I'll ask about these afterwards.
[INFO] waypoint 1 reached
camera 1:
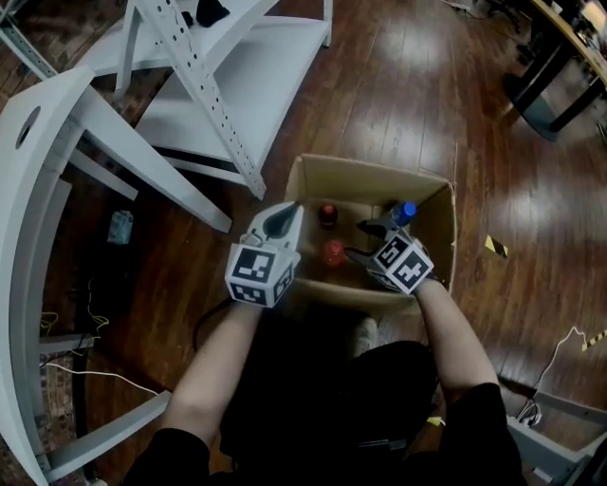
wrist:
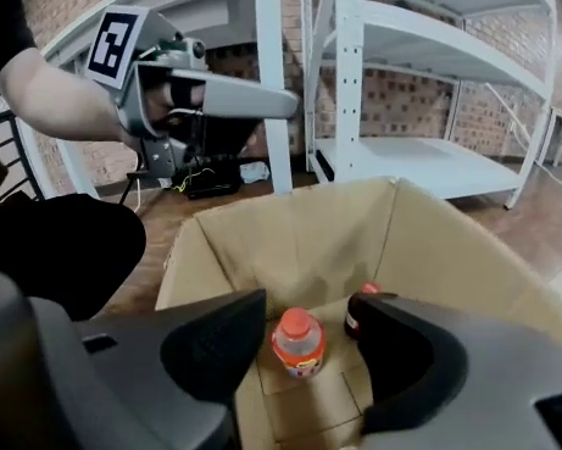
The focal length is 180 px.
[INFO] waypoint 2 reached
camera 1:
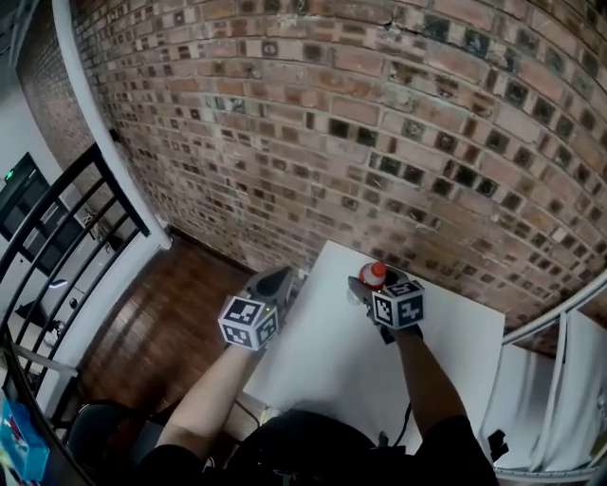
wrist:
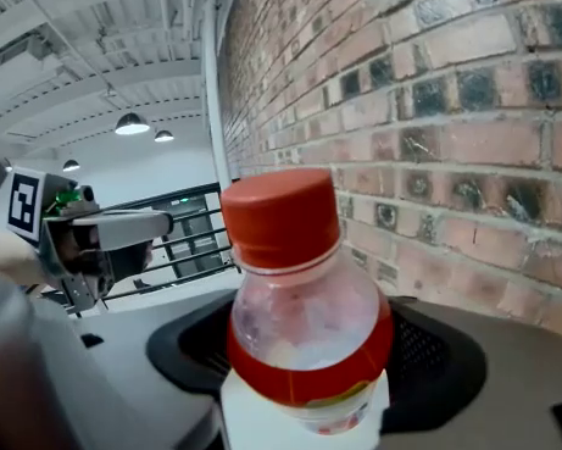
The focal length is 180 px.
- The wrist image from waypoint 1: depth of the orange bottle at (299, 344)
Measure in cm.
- That's 19.9cm.
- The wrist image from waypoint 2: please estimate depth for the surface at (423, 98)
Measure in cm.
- Somewhere near 15.9cm.
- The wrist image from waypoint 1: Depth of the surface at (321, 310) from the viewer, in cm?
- Approximately 38.1cm.
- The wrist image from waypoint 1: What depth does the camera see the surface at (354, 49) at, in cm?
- Close to 23.0cm.
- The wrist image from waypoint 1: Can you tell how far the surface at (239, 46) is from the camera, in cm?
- The depth is 66.5cm.
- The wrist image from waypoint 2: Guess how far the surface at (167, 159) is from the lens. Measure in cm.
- 494.2cm.
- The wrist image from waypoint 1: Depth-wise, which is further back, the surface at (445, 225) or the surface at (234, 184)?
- Farther: the surface at (234, 184)
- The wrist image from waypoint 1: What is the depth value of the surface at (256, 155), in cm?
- Estimated at 99.6cm.
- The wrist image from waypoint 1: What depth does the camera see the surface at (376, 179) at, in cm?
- That's 24.8cm.
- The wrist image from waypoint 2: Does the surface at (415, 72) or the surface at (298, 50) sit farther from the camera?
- The surface at (298, 50) lies farther out.
